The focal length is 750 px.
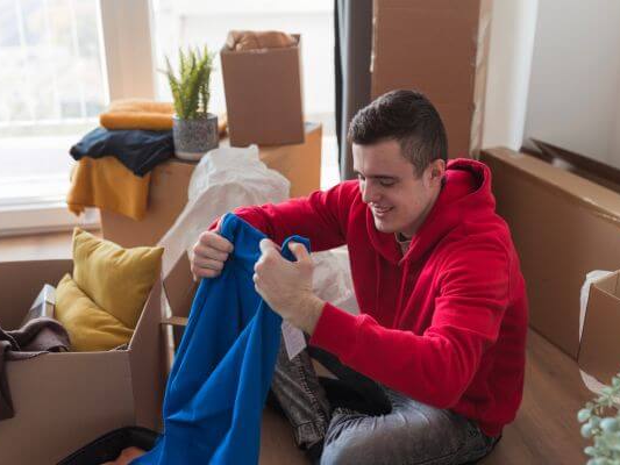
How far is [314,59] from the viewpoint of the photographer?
4422 mm

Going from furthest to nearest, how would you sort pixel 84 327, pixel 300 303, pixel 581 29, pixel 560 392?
pixel 581 29 → pixel 560 392 → pixel 84 327 → pixel 300 303

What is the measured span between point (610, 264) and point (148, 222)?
142 centimetres

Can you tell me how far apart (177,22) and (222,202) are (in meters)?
2.26

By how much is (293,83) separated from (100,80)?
1.02 metres

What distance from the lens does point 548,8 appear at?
7.98ft

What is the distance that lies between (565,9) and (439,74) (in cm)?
54

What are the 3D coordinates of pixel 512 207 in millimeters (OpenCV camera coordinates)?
(638, -79, 2372)

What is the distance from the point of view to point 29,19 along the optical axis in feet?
9.62

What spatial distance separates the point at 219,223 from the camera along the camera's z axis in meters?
1.47

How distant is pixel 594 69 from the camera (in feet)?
8.33

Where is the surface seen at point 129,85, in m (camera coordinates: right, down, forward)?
(-0.70, -0.57, 2.93)

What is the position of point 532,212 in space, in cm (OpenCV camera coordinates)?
(67, -6, 228)

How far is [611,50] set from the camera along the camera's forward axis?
2.52 metres

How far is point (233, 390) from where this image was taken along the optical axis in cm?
133

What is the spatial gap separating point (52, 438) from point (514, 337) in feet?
3.19

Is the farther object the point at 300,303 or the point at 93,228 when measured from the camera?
the point at 93,228

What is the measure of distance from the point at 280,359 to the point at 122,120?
3.70 feet

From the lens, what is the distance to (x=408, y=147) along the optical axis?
1388 millimetres

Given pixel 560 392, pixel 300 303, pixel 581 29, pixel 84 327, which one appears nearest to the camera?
pixel 300 303

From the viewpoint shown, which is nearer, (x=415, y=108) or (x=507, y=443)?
(x=415, y=108)

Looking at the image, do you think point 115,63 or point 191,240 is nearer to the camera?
point 191,240

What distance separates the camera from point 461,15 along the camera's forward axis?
2220 mm
